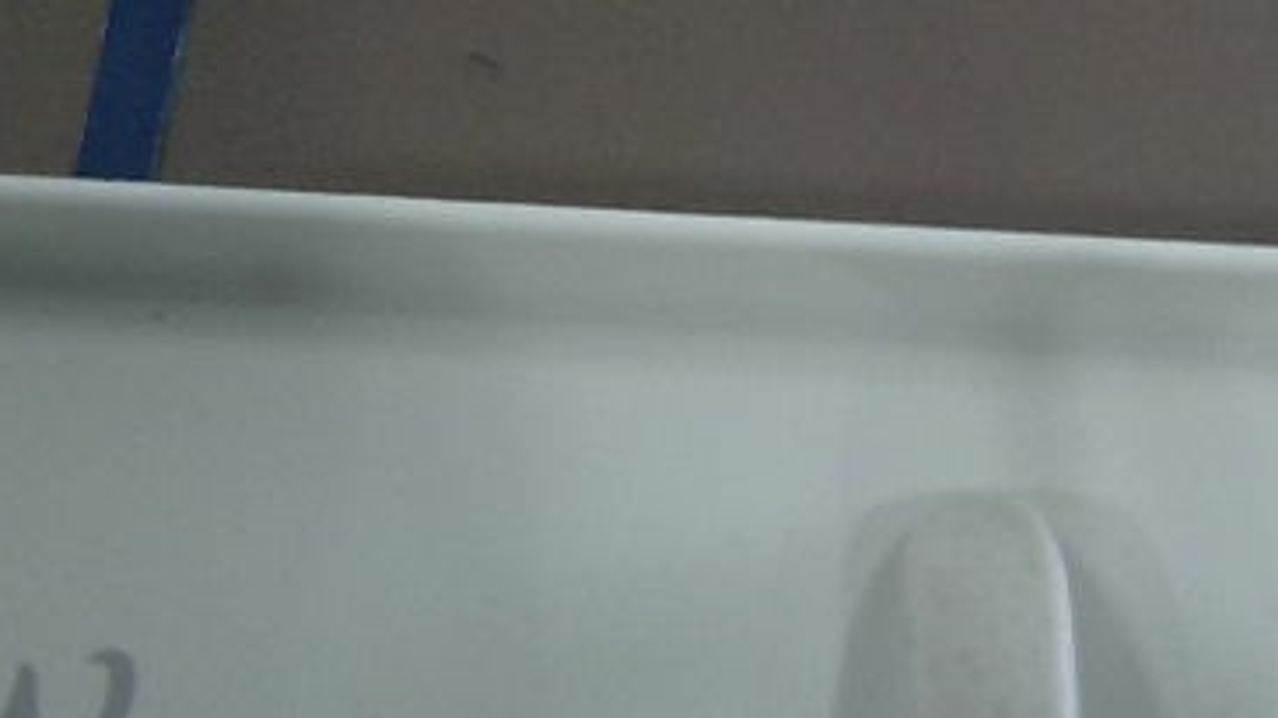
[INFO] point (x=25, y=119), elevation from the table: 0.000 m.
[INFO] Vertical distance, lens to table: 0.183 m.
